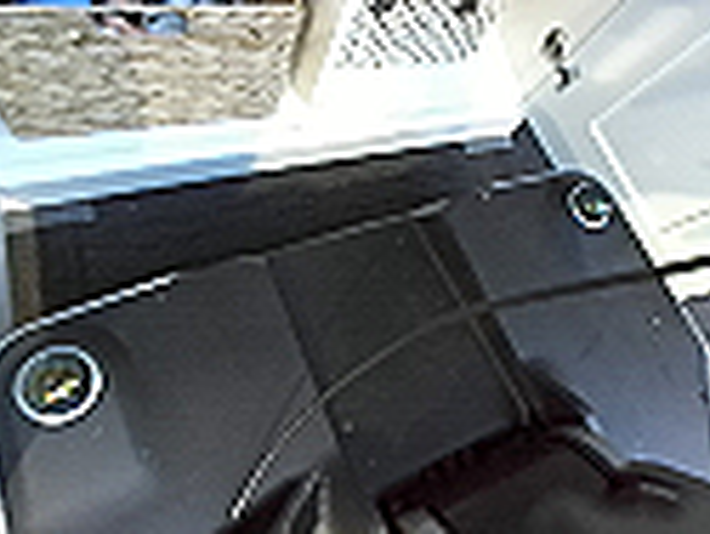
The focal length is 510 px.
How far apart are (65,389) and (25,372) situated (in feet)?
0.098

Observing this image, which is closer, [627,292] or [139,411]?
[139,411]

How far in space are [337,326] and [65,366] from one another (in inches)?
8.78

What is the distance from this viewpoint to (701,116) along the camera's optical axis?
0.620 meters

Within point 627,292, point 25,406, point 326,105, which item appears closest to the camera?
point 25,406

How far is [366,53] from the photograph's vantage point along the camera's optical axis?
0.769 metres

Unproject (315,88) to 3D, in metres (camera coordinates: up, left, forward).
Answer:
(0.235, 0.051, 0.681)

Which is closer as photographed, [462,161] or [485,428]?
[485,428]

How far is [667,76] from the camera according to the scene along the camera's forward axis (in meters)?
0.641

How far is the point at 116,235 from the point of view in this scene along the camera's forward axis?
682 mm

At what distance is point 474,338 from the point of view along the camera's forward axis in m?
0.508

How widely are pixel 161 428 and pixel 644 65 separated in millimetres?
716

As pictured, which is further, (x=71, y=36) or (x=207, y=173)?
(x=207, y=173)

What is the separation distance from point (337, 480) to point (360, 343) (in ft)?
0.428

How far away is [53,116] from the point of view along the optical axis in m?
0.579

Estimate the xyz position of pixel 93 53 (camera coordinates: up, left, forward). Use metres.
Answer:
(0.206, 0.251, 0.511)

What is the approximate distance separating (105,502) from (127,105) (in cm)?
43.2

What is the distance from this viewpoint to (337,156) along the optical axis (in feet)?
2.625

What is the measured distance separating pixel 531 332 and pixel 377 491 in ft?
0.697

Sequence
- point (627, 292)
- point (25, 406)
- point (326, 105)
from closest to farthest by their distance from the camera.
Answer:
1. point (25, 406)
2. point (627, 292)
3. point (326, 105)

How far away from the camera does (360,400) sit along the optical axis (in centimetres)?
45.6

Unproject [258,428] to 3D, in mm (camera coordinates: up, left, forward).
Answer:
(-127, 75, 399)

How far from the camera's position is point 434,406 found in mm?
465
